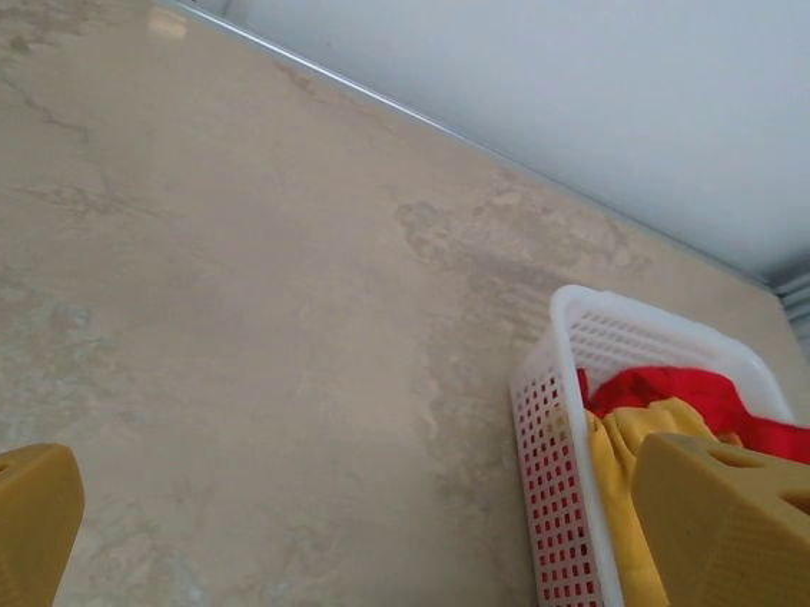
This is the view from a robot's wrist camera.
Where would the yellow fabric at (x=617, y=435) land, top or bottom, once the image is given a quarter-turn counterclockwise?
top
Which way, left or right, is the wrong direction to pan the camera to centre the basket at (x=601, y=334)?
left
